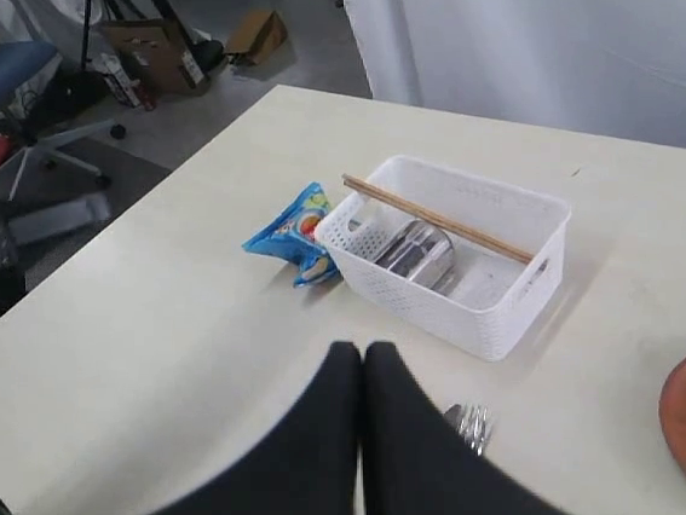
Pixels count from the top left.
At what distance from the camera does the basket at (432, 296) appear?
52 cm

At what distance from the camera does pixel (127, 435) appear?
62 cm

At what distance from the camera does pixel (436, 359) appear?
57 cm

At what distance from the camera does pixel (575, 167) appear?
69 cm

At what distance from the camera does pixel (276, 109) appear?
100 cm

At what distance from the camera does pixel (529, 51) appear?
84 cm

